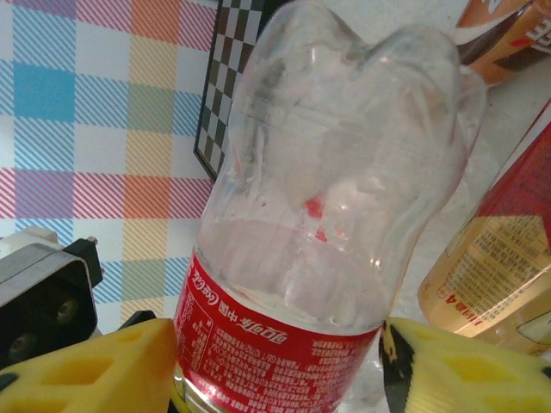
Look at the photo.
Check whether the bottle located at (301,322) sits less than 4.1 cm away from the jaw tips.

yes

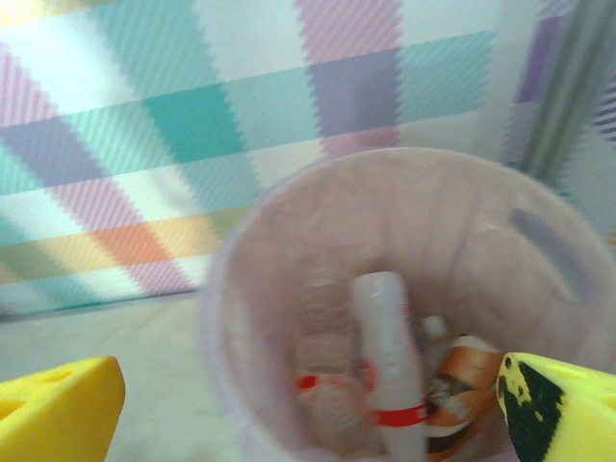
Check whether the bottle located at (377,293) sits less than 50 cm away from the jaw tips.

yes

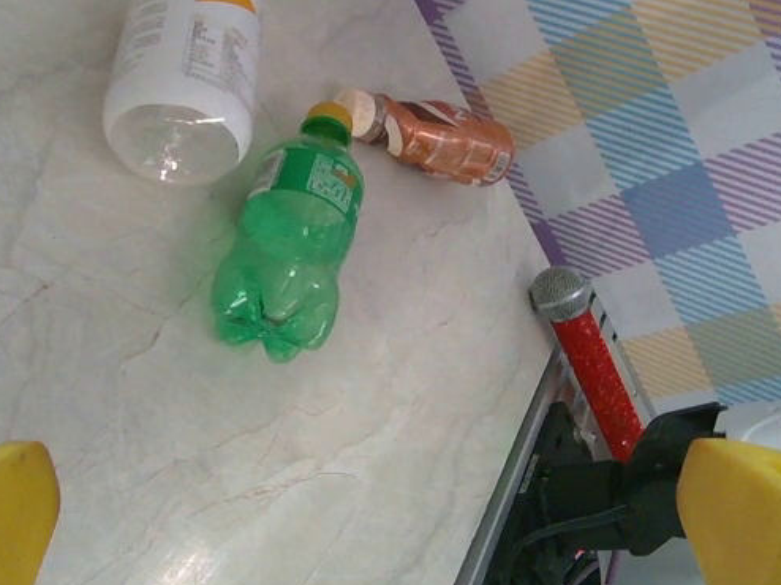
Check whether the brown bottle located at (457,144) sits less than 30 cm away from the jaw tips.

no

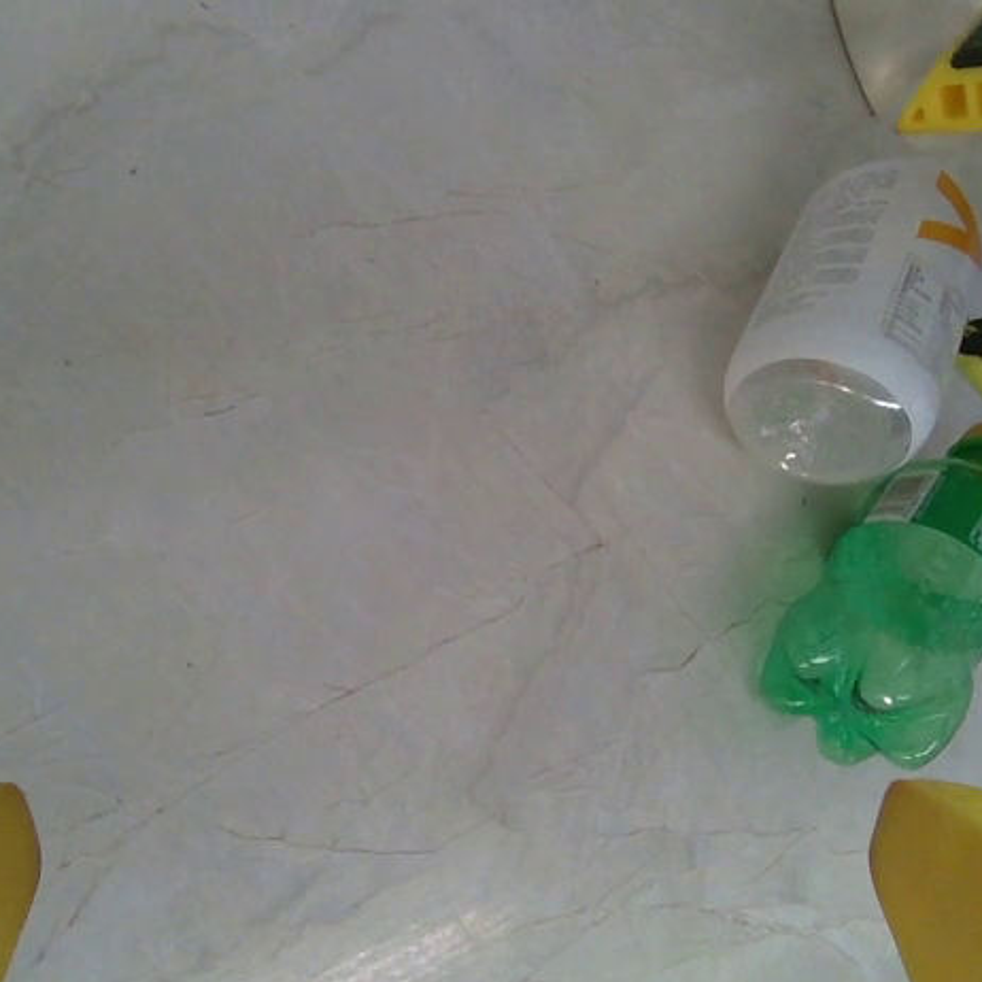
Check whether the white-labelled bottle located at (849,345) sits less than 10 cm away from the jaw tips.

no

